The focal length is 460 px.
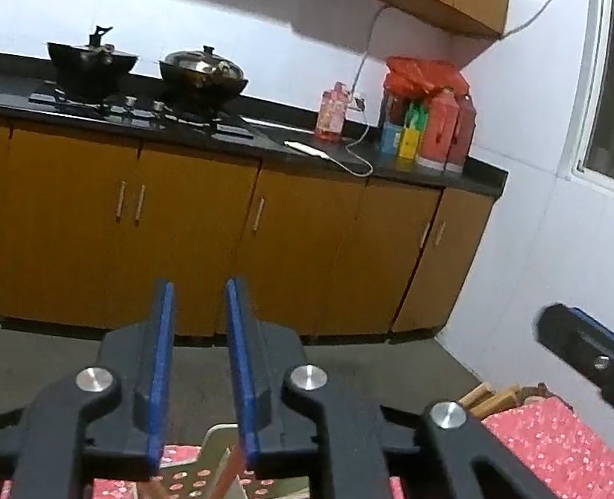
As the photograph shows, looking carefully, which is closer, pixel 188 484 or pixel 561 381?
pixel 188 484

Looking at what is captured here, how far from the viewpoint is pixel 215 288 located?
1511mm

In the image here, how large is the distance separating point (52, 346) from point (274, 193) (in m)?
0.885

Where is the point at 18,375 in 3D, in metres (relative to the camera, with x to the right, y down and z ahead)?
(-0.814, 0.408, 1.117)

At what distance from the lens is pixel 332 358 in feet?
5.952

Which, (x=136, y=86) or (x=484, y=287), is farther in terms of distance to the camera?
(x=484, y=287)

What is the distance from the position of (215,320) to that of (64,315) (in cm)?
51.9

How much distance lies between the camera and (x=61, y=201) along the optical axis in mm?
1160

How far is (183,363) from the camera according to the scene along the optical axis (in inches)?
58.75

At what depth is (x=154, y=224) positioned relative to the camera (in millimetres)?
1316

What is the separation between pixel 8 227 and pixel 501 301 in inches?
75.95

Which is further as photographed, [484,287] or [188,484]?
[484,287]

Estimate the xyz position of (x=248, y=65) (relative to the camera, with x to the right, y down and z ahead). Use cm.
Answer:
(-22.5, -76.0, 178.1)

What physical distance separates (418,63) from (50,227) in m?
1.762

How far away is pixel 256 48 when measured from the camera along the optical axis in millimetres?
1766

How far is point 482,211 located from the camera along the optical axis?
1.942 meters

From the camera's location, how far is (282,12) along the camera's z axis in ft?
5.733
